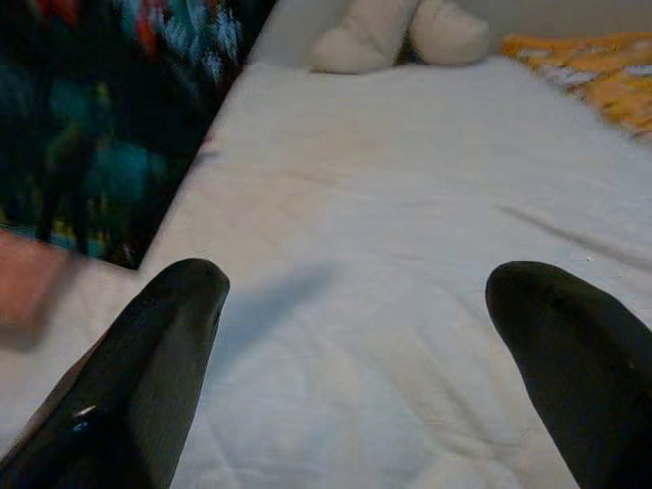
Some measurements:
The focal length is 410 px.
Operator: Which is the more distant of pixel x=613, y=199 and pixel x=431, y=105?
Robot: pixel x=431, y=105
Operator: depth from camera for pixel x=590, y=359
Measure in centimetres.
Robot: 6.8cm
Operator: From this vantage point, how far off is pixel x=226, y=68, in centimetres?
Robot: 21.7cm
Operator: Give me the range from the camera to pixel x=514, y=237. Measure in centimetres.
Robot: 43.3cm
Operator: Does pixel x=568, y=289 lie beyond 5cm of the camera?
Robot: yep
